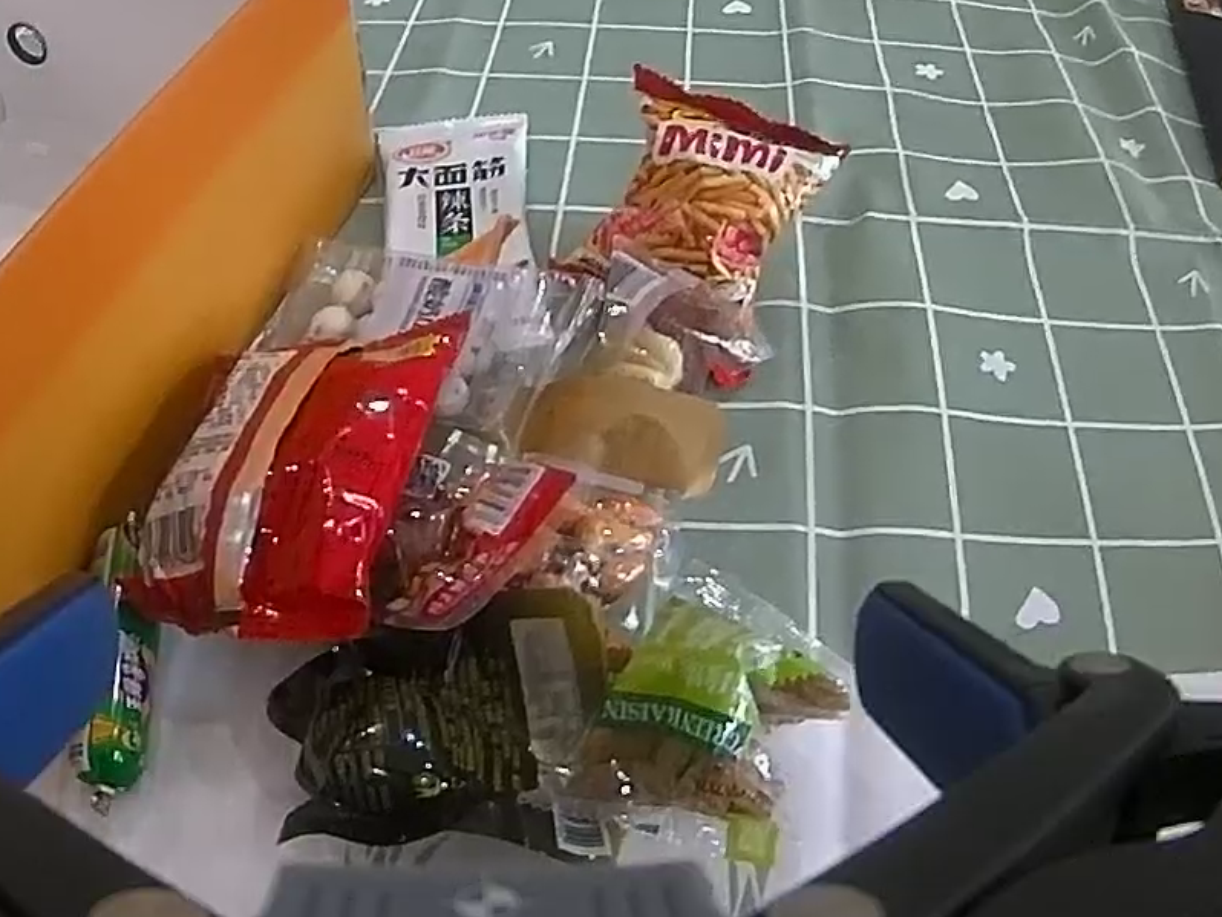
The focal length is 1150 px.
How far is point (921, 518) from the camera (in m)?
0.332
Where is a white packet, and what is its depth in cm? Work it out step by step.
Location: (450, 179)
Edge pixels: (382, 195), (526, 188)
Apparent size = √((526 - 382)² + (195 - 188)²) = 144 px
Real size ≈ 5.7 cm
Depth = focal length · real size / apparent size = 1150 · 5.7 / 144 = 45.5 cm
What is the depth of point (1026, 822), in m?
0.064
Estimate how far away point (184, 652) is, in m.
0.319
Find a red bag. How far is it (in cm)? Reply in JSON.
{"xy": [264, 525], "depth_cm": 29.1}
